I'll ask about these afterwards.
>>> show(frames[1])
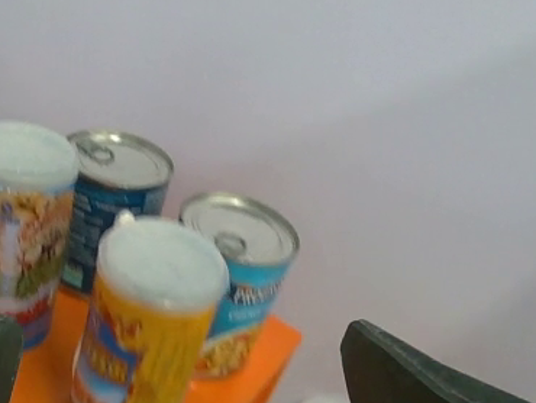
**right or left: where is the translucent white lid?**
left

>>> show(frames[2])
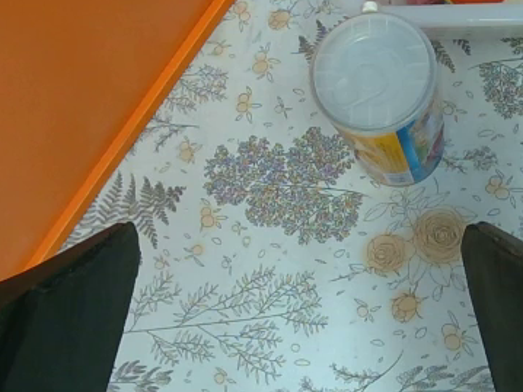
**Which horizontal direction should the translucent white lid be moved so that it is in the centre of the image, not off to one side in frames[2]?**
left

